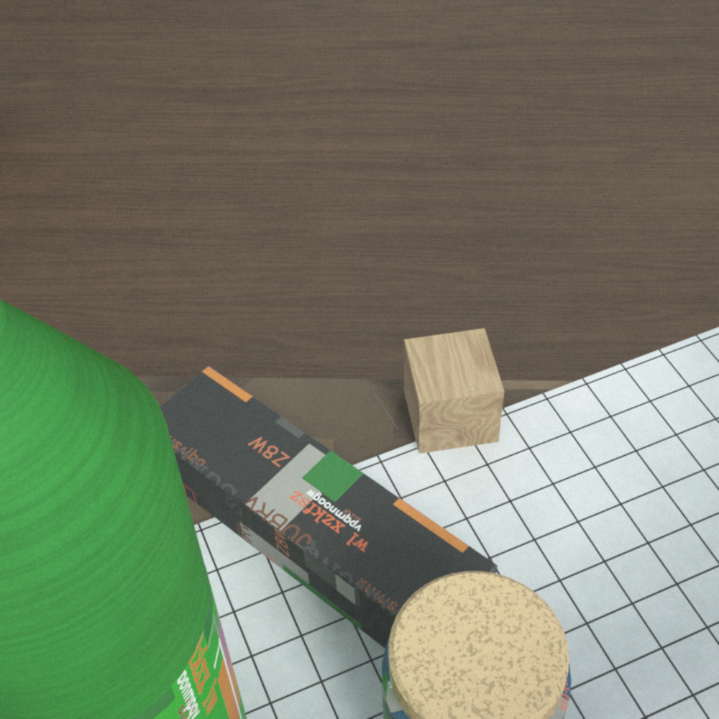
Which is nearest the camera out of the box at 307,505 and pixel 308,403?
Answer:
The box at 307,505.
How much is the distance from pixel 422,694 to the box at 307,505? Measure in centimeters.
Answer:
About 14.6 centimetres.
Find the depth of pixel 198,556. Measure in centimeters.
Answer:
About 33.7 centimetres.
Estimate how far pixel 26,234 lies from the cube at 452,390 in the physical scene. Measure in centimeters.
Answer:
About 156.0 centimetres.
